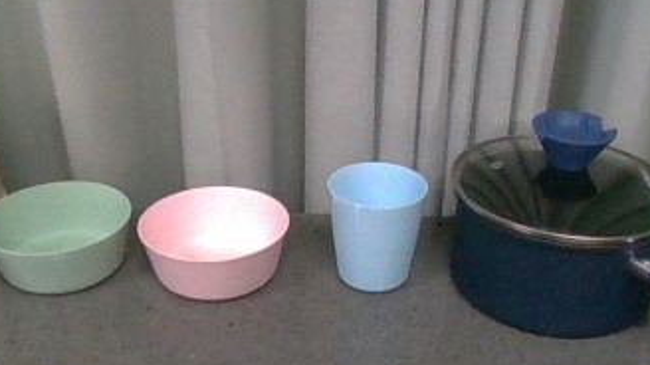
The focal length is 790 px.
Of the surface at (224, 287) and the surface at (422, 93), the surface at (224, 287) is lower.
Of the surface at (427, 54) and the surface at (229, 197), the surface at (427, 54) is higher.
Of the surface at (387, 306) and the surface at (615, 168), the surface at (615, 168) is higher.
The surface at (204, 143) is 7.2 centimetres above the work surface.
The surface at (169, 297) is 0.0 centimetres above the work surface.
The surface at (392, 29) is 17.3 centimetres above the work surface.
